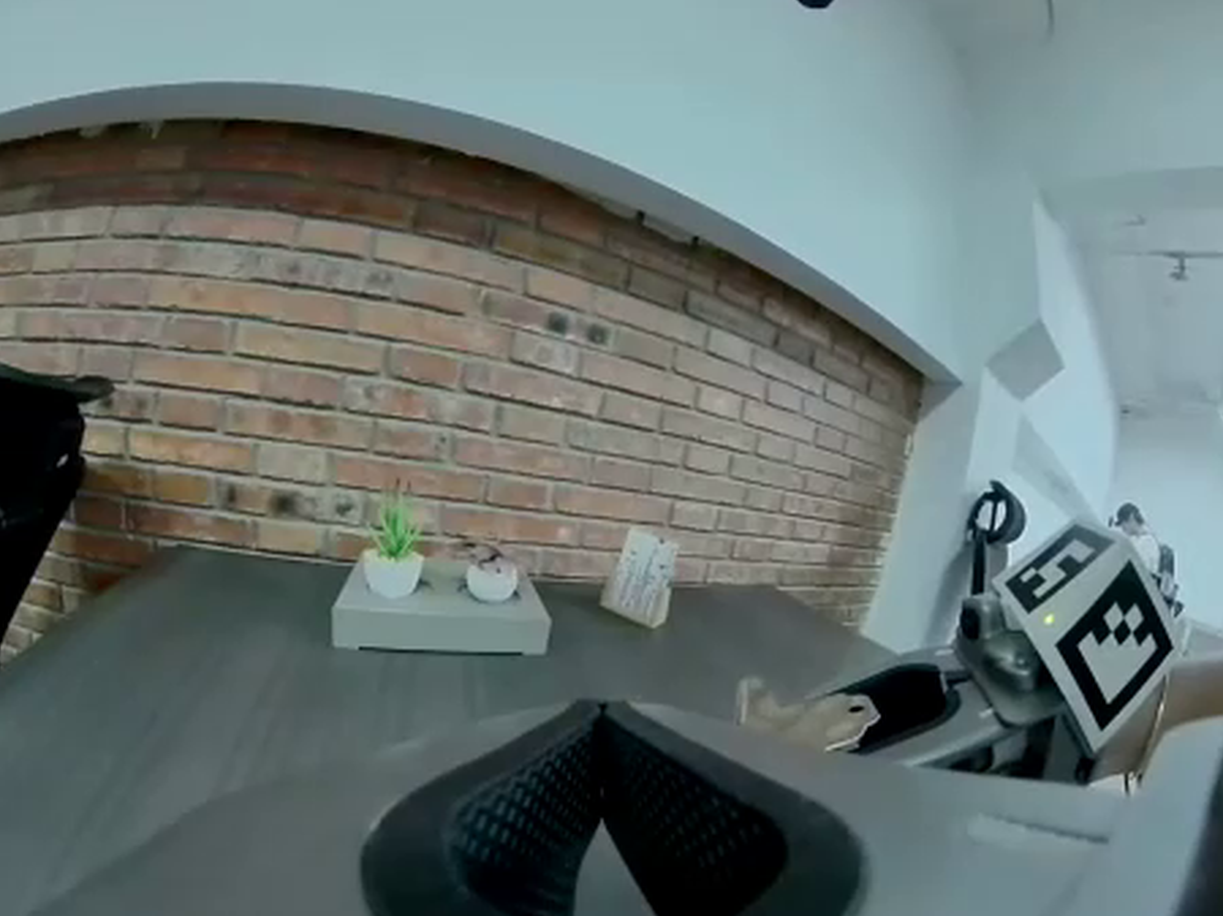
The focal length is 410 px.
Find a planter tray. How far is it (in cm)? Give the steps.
Position in the image: (438, 618)
Edges: (335, 604), (544, 610)
Size in pixels = sqrt((544 - 335)**2 + (610 - 604)**2) = 209 px
Real size ~ 23.4 cm
Depth = focal length * real size / size in pixels = 410 * 23.4 / 209 = 45.9 cm
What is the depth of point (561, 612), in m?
0.606
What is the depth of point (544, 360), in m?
0.645
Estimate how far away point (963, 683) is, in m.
0.165
